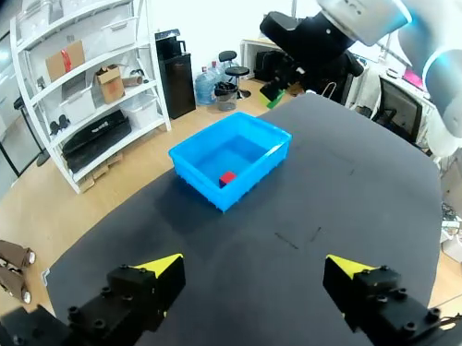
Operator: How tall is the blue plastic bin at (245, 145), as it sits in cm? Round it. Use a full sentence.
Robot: In this pose, the height of the blue plastic bin at (245, 145) is 7 cm.
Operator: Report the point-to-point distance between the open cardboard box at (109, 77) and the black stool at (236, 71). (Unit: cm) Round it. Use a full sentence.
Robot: The Euclidean distance from the open cardboard box at (109, 77) to the black stool at (236, 71) measures 148 cm.
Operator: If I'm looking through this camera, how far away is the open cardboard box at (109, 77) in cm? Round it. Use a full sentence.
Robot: The open cardboard box at (109, 77) appears at a camera distance of 94 cm.
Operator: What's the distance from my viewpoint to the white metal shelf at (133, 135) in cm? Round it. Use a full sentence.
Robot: The white metal shelf at (133, 135) is at a depth of 149 cm.
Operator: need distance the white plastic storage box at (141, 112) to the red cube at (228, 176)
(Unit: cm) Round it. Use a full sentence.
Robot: Taking depth into account, the white plastic storage box at (141, 112) and the red cube at (228, 176) are 156 cm apart.
